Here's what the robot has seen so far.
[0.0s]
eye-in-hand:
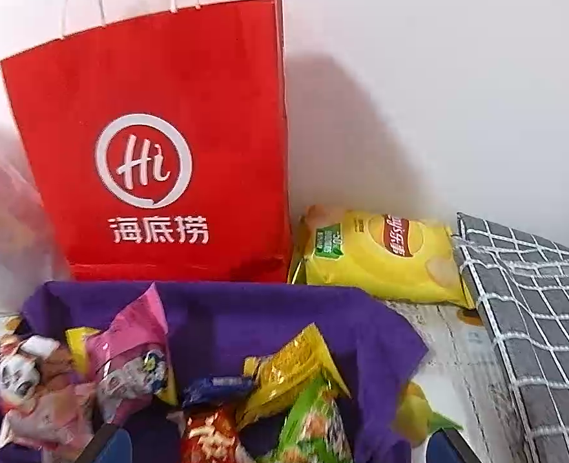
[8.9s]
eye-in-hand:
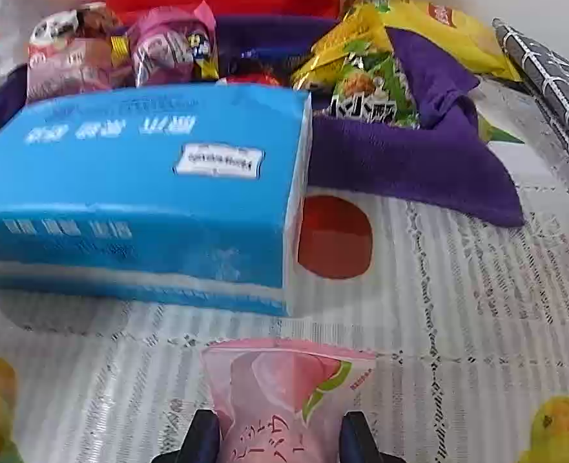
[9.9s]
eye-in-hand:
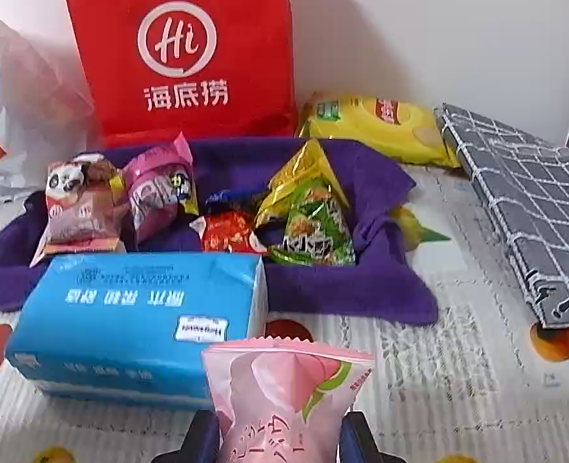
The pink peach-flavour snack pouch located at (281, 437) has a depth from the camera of 9.6 cm.
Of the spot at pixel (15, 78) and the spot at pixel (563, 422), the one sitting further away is the spot at pixel (15, 78).
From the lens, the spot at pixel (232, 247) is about 30.7 cm away.
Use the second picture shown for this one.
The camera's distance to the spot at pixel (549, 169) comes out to 23.8 cm.
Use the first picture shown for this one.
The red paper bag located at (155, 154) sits 30.1 cm from the camera.
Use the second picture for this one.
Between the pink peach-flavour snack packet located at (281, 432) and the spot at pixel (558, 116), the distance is 34.5 cm.
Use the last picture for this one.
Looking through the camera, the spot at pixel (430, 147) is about 43.6 cm away.
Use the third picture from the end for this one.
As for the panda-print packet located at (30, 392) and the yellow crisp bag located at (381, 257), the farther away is the yellow crisp bag.
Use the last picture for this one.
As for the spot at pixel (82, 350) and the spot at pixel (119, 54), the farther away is the spot at pixel (119, 54).
